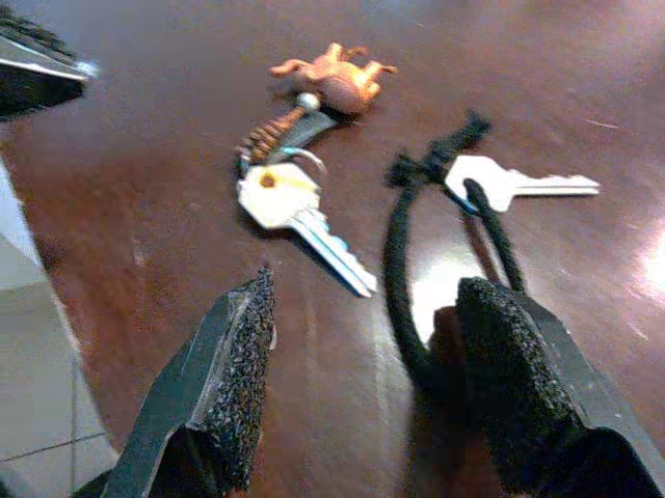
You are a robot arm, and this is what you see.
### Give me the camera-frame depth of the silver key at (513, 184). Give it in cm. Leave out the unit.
14.5

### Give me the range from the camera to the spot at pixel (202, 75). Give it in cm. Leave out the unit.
17.1

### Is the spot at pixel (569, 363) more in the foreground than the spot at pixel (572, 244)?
Yes.

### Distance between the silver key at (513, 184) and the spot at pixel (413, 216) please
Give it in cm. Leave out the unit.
4.0

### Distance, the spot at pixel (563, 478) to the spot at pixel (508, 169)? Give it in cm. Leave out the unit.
10.8

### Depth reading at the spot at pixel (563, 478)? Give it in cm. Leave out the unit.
7.0

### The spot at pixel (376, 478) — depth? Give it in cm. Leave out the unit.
9.1

